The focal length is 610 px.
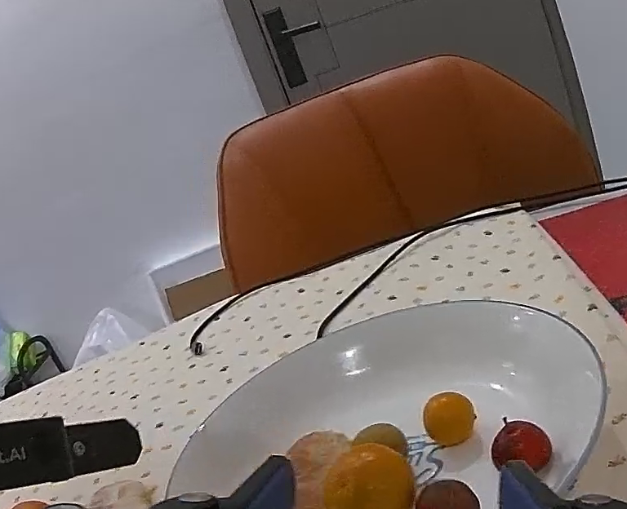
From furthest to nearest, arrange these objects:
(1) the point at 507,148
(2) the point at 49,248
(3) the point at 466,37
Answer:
(2) the point at 49,248 > (3) the point at 466,37 > (1) the point at 507,148

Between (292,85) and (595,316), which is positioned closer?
(595,316)

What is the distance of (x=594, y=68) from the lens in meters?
1.464

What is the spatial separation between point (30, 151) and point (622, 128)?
5.651ft

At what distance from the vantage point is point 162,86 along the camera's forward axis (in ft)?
5.592

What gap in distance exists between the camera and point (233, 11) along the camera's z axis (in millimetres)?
1626

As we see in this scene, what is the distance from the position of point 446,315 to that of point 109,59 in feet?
5.373

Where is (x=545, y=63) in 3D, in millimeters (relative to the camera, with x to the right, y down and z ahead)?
(647, -567, 1611)

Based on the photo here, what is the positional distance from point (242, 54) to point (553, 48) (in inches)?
34.54

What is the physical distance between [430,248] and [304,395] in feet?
0.781

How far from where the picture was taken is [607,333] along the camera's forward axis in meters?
0.303

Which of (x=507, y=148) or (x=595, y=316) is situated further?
(x=507, y=148)

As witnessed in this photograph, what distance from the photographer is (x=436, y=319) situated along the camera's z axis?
33.2 centimetres

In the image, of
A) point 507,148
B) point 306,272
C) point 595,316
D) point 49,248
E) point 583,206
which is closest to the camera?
point 595,316

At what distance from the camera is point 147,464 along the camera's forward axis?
374 mm

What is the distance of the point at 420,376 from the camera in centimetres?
32.2

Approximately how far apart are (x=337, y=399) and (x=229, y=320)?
0.821 ft

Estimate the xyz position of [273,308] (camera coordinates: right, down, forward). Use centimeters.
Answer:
(-3.5, 4.8, 54.4)

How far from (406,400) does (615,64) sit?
133.8 cm

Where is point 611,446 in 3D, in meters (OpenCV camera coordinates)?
(0.125, 0.080, 0.227)

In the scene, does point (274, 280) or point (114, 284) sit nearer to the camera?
point (274, 280)

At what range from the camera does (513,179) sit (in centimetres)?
72.9

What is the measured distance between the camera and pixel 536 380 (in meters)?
0.267
